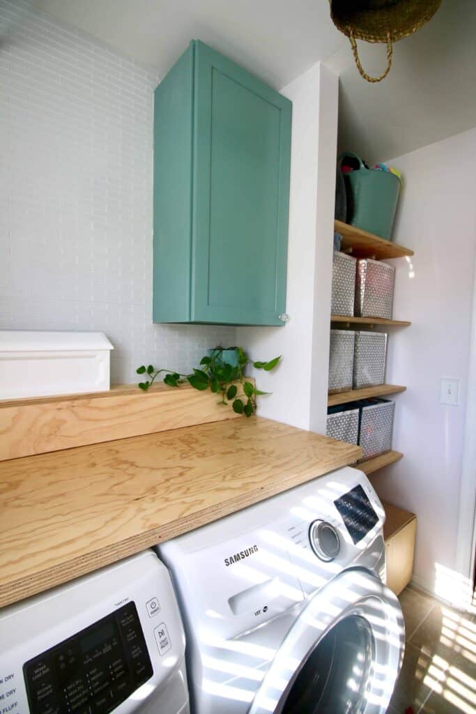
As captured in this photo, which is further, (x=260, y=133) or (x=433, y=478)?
(x=433, y=478)

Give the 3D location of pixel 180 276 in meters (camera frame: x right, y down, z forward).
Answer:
(-0.21, -0.29, 1.15)

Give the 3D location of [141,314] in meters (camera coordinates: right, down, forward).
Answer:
(-0.42, -0.19, 1.37)

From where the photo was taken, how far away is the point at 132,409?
114cm

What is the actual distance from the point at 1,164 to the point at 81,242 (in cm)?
32

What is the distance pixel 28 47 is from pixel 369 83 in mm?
1287

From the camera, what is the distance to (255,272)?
1.26 metres

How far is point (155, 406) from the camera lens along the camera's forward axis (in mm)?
1205

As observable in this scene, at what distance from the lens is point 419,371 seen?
1.82 meters

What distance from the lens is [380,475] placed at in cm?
200

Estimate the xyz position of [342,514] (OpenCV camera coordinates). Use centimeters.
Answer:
(30, 45, 91)

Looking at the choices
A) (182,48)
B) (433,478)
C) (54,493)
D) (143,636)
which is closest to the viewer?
(143,636)

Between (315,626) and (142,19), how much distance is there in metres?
1.88

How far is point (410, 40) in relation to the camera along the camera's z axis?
3.75ft

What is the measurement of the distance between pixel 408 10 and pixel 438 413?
65.3 inches

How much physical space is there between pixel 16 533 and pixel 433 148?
235cm

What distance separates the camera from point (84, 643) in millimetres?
498

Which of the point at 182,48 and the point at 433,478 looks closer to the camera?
the point at 182,48

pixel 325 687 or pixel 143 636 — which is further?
pixel 325 687

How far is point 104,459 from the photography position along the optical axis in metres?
0.96

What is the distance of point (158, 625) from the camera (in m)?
0.56

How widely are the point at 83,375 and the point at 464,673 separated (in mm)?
1976

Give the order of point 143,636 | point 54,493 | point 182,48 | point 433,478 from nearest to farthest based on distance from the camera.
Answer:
1. point 143,636
2. point 54,493
3. point 182,48
4. point 433,478
